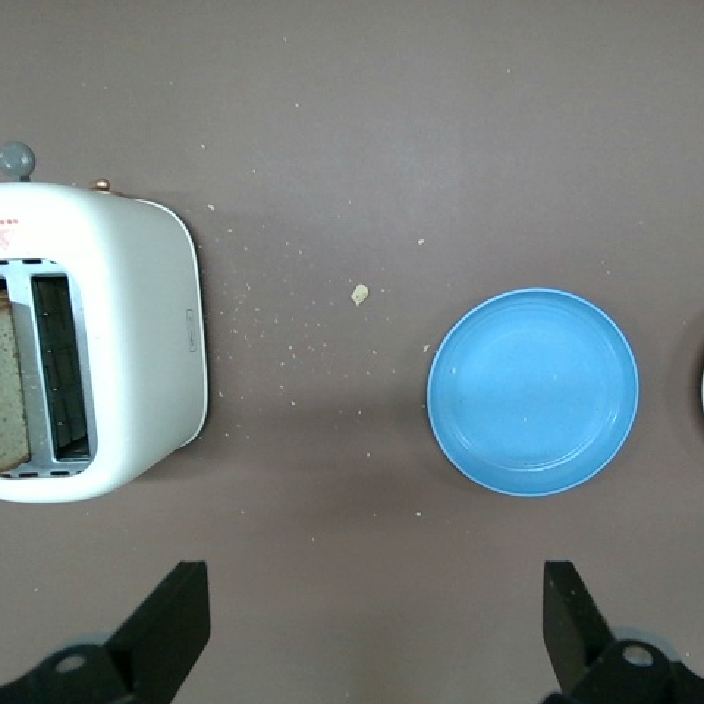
Current distance from fingertips to the blue plate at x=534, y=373?

Around 40.4 centimetres.

What distance is the white rounded toaster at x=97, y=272 from the robot's fingertips?

Around 31.3 centimetres.

